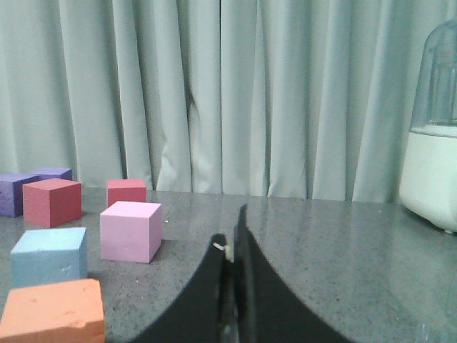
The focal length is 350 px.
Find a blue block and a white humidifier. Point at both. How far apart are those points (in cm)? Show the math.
Blue block: at (49, 254), depth ≈ 33.9 cm
White humidifier: at (432, 164), depth ≈ 61.9 cm
Gap in the image plane ≈ 53.5 cm
Depth gap = 61.9 − 33.9 = 28.0 cm
Distance = √(gap in the image plane² + depth gap²) = √(53.5² + 28.0²) = 60.4 cm
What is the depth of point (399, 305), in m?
0.378
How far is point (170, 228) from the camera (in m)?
0.569
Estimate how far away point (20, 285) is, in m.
0.337
